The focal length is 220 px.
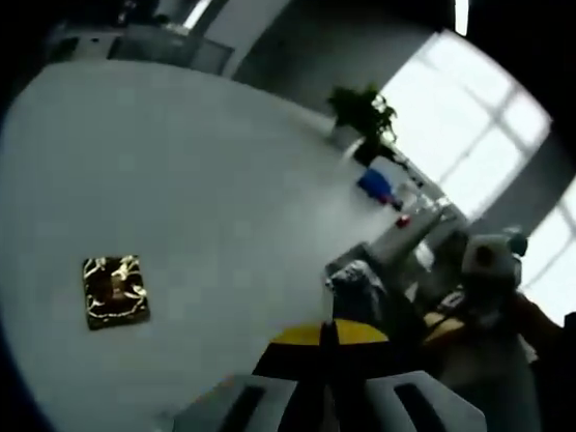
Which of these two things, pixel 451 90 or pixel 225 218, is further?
pixel 451 90

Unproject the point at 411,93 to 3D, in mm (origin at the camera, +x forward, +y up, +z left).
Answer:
(1805, 1335, -1248)

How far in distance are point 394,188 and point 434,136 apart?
172.4 cm

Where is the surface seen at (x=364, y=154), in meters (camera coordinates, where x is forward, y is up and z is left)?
(1.059, 0.320, -0.384)

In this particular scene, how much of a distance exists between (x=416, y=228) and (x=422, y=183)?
58.87 inches

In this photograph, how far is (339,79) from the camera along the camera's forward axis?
2.186 meters

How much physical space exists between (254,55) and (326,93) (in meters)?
1.367

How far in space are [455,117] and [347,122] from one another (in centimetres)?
169.7

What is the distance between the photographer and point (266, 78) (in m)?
2.633

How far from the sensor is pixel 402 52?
5.611 ft

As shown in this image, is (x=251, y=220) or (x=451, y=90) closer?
(x=251, y=220)

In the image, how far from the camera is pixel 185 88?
557mm

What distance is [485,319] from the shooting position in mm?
125

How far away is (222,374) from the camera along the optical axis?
138mm

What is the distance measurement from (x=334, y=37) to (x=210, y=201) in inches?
114.19

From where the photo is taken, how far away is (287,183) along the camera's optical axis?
434 millimetres

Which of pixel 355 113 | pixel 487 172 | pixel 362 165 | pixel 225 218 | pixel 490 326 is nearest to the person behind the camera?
pixel 490 326

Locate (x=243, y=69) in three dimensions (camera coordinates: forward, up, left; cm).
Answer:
(273.8, 217.5, 74.3)

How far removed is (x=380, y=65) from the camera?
74.61 inches

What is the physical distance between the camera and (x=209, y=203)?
27.8cm

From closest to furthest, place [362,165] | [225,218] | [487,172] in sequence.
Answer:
[225,218] → [362,165] → [487,172]

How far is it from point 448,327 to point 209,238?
0.844 feet

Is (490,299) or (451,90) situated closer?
(490,299)
